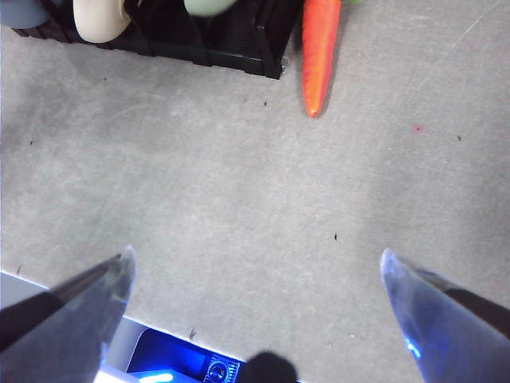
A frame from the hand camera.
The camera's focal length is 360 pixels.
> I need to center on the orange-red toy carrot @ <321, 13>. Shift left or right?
Right.
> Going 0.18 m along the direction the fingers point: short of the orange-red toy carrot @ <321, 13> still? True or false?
True.
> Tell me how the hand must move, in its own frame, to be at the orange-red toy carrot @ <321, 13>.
Right by 0.063 m, up by 0.107 m, forward by 0.296 m.
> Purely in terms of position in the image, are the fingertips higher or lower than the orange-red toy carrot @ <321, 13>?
Lower.
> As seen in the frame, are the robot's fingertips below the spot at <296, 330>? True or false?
False.
